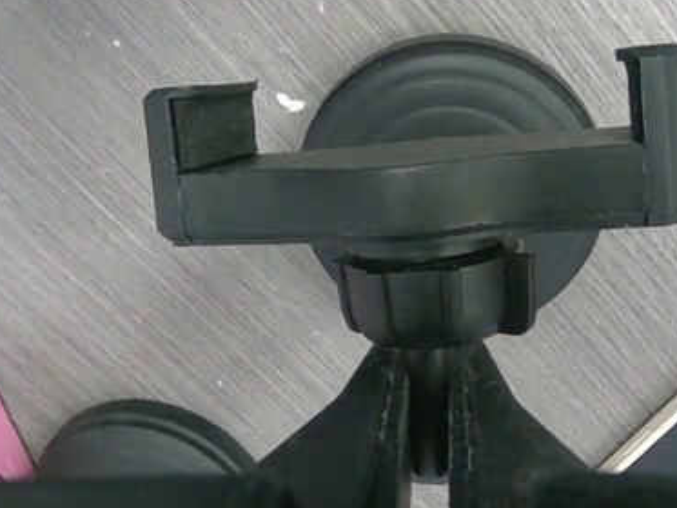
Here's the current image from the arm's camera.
Calculate the distance from the spot at (654, 376) to the spot at (668, 171). Use millimeters. No need to be exact. Leave out the unit.
243
Depth estimate for the spot at (282, 329), please. Use millimeters. No need to be exact. Leave out the unit.
339
Of the spot at (97, 282) and the spot at (668, 171), which is a longer way from the camera?
spot at (97, 282)
how far between the spot at (305, 293) and the spot at (235, 367)
Use millimeters. No need to be exact. Leave out the unit.
51
Distance of the spot at (305, 293) from the lens in millimeters? No need to be exact. Leave out the unit.
330
How far off is the spot at (282, 329) from the spot at (349, 479) in millimeters? No need to be exact. Leave out the unit.
260
I'm trying to tell which is farther from the camera, the spot at (349, 479) or the spot at (654, 376).
spot at (654, 376)
